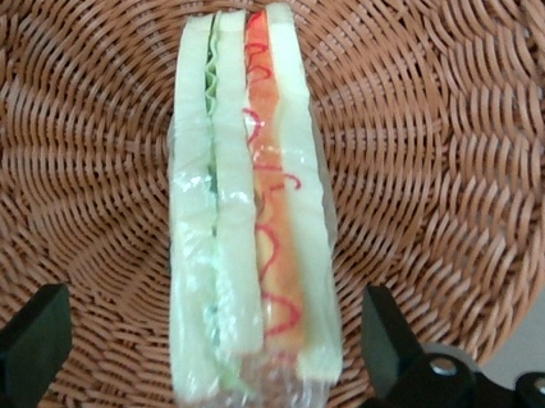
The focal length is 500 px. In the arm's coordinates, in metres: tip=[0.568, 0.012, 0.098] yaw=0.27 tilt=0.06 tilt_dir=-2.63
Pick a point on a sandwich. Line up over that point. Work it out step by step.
Sandwich: pixel (247, 230)
Spot straight below the gripper: (220, 293)
Gap right in the image: about 0.010 m
Gap up in the image: about 0.023 m
Image right, in the arm's axes = (cos(yaw), sin(yaw)) = (cos(0.27), sin(0.27)) = (0.964, 0.267)
Image up, in the arm's axes = (-sin(yaw), cos(yaw)) = (-0.267, 0.964)
Move = gap right * image right + gap up * image up = 0.010 * (0.964, 0.267) + 0.023 * (-0.267, 0.964) = (0.003, 0.025) m
Target = tip + move = (0.568, 0.012) + (0.003, 0.025) = (0.571, 0.037) m
Length of the move = sqrt(0.003^2 + 0.025^2) = 0.025 m
Lined up before moving (within 0.02 m)? 0.025 >= 0.02, so no
